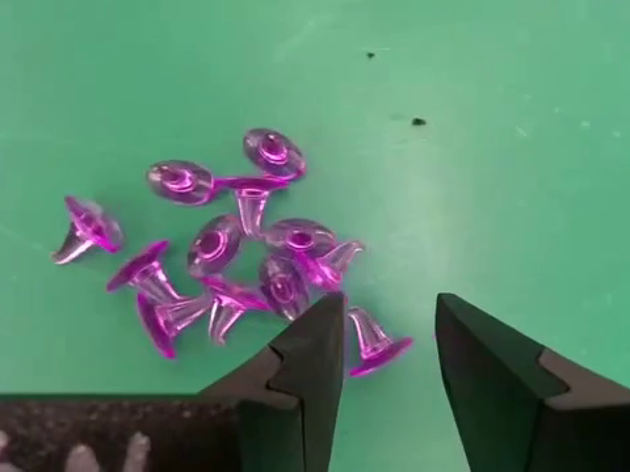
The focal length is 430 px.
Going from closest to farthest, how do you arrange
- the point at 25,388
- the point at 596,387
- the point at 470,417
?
the point at 596,387, the point at 470,417, the point at 25,388

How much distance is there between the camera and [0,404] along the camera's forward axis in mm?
38

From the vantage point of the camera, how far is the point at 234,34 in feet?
0.53

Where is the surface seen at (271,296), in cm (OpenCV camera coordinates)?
(-1.5, 2.1, 14.8)

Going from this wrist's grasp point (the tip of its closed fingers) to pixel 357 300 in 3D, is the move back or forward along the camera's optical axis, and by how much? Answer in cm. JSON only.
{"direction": "forward", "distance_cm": 4.3}

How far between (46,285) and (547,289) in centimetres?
17.7

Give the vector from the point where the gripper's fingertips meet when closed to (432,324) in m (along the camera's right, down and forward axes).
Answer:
(0.023, 0.013, 0.043)

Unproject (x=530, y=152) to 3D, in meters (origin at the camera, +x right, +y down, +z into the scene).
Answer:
(0.084, -0.032, 0.159)

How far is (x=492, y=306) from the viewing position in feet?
0.50

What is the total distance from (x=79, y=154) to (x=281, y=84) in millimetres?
75

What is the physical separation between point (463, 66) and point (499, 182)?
0.05m

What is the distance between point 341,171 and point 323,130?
0.02 metres

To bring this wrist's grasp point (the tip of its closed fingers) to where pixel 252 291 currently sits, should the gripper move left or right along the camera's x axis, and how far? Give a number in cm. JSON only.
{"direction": "left", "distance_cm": 4.1}

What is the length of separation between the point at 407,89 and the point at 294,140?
48 mm

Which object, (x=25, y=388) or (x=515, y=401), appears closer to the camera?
(x=515, y=401)

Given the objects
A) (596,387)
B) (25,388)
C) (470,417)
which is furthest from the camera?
(25,388)

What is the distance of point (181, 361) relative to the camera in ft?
0.48

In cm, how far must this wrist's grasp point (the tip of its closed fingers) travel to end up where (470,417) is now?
3.3

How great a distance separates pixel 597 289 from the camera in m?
0.15

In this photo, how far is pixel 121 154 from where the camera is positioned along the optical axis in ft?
0.51

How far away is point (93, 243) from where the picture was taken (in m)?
0.15

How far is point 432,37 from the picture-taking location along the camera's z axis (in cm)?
16.4

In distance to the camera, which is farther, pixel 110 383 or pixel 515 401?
pixel 110 383

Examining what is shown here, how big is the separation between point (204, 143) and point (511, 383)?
0.13m

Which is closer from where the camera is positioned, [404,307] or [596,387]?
[596,387]

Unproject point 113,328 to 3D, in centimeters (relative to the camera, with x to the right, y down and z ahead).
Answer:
(-6.7, 3.1, 14.8)

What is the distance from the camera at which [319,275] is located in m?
0.15
